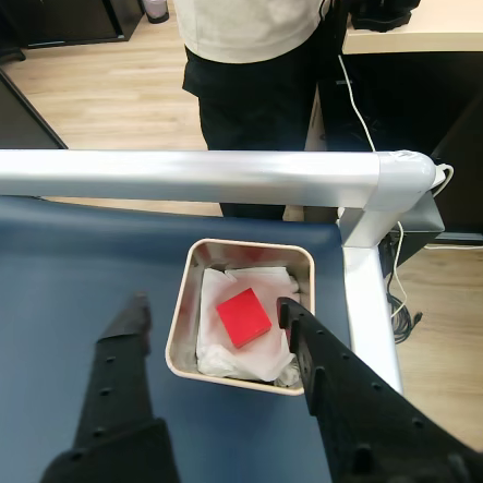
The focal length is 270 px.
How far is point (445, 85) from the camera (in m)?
0.551
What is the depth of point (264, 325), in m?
0.169
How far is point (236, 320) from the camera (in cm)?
17.1
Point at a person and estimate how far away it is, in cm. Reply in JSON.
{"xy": [249, 26], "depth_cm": 42.0}
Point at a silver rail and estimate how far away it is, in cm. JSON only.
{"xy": [162, 176], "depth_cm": 18.4}
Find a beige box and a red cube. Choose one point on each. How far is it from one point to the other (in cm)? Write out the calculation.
Beige box: at (179, 329), depth ≈ 15.8 cm
Red cube: at (244, 317), depth ≈ 17.2 cm
Gap across the image ≈ 3.9 cm
Depth gap = 17.2 - 15.8 = 1.4 cm
Total distance = √(gap across the image² + depth gap²) = √(3.9² + 1.4²) = 4.1 cm
